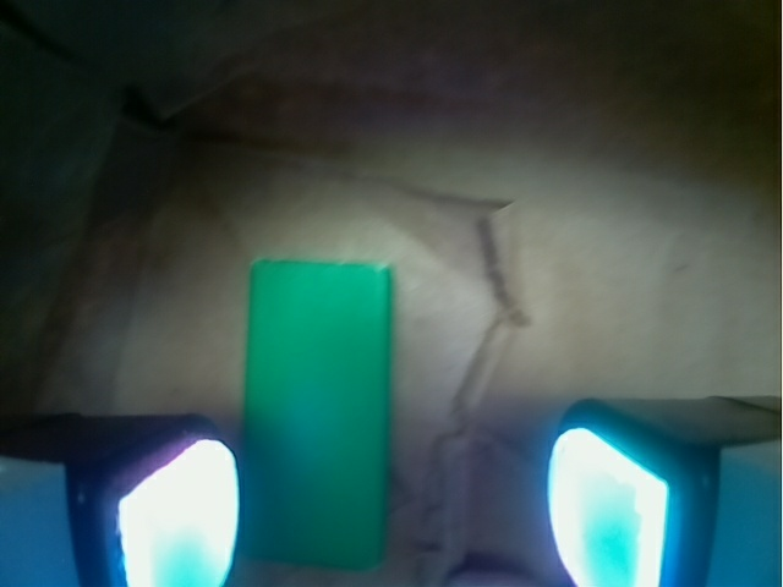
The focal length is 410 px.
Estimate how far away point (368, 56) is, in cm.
9.7
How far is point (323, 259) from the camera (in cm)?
10.1
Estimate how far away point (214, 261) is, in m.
0.103
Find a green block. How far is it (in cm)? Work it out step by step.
Position in the image: (319, 336)
Opposite edges: (244, 412), (387, 417)
Apparent span = sqrt((387 - 244)^2 + (417 - 412)^2) = 143 px
Physical span: about 3.4 cm
Distance = focal length * physical span / apparent span = 410 * 3.4 / 143 = 9.7 cm
